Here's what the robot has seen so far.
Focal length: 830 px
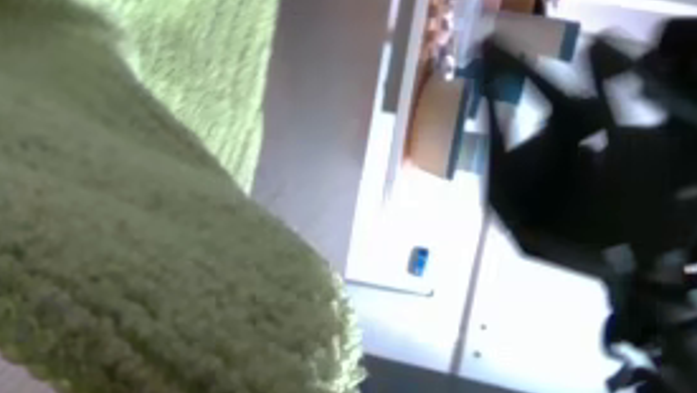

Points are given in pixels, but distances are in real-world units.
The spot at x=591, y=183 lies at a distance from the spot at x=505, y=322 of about 358.3 cm.
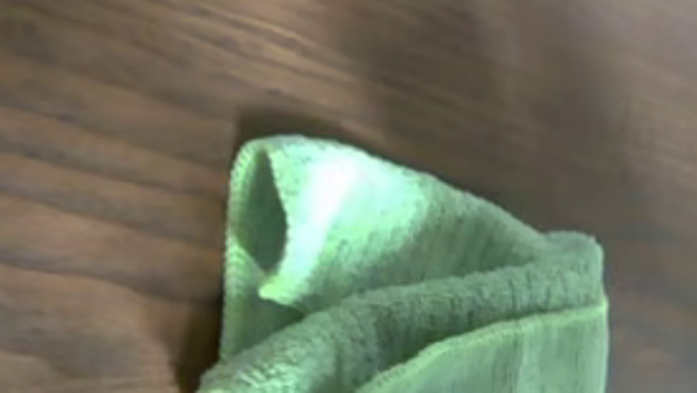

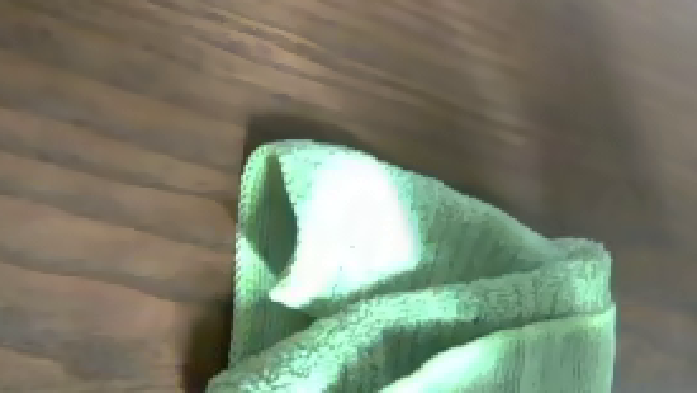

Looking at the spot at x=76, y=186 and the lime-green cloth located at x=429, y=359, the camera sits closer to the spot at x=76, y=186.
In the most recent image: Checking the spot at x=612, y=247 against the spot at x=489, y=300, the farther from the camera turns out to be the spot at x=612, y=247.
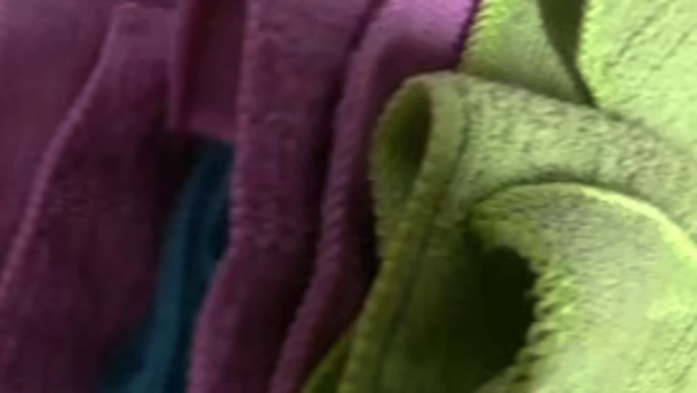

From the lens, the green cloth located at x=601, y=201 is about 12.9 cm away.
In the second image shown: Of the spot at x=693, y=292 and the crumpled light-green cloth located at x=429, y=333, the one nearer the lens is the crumpled light-green cloth located at x=429, y=333.
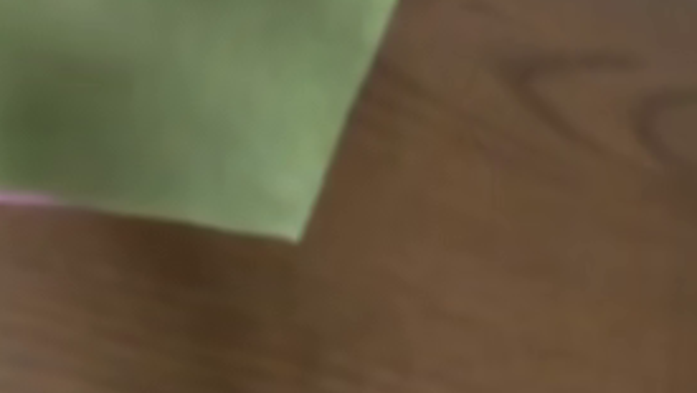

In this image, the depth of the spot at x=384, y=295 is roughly 42.3 cm.
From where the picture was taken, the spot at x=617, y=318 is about 48.4 cm away.
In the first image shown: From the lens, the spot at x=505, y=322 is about 380.7 cm away.
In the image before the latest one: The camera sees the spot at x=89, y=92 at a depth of 15.0 cm.
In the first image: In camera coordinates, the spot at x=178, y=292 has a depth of 9.6 cm.
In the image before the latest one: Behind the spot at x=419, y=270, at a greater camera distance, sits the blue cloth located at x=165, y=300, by 4.1 cm.
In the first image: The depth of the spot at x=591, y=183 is 32.3 cm.
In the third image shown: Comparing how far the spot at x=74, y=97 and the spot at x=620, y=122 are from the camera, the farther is the spot at x=620, y=122.
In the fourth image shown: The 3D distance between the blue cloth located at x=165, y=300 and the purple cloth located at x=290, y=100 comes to 5.0 cm.
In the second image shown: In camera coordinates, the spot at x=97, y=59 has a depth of 19.4 cm.
